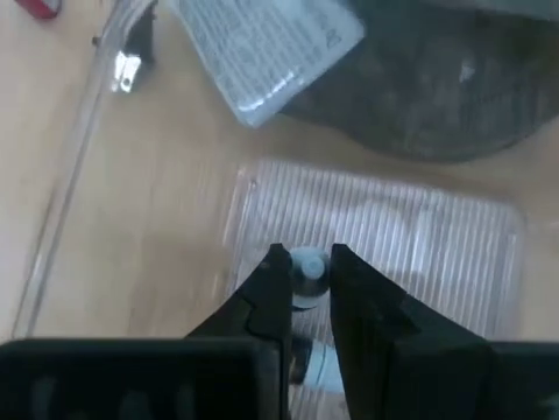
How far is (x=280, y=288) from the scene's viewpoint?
0.262ft

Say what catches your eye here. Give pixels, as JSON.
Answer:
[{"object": "clear tray", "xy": [387, 222]}]

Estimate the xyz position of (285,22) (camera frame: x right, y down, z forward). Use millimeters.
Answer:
(2, -69, 139)

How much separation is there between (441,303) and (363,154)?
0.238 ft

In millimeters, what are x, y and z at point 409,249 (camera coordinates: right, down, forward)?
(56, 17, 165)

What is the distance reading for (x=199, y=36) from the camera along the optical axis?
15.3cm

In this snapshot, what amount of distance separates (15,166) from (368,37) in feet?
0.559

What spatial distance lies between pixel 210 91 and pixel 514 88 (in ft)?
0.419

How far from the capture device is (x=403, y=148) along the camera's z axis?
16.9 cm

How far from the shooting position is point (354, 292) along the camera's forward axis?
0.077 metres

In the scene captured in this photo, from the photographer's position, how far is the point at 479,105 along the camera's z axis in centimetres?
15.2

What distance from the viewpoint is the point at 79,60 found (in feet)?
0.600

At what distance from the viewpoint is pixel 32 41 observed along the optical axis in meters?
0.185

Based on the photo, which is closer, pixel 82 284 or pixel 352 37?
pixel 352 37

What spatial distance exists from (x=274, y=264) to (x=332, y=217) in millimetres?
80

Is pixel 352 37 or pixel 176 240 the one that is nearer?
pixel 352 37

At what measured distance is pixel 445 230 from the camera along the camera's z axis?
165 mm

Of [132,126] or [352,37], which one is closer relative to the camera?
[352,37]
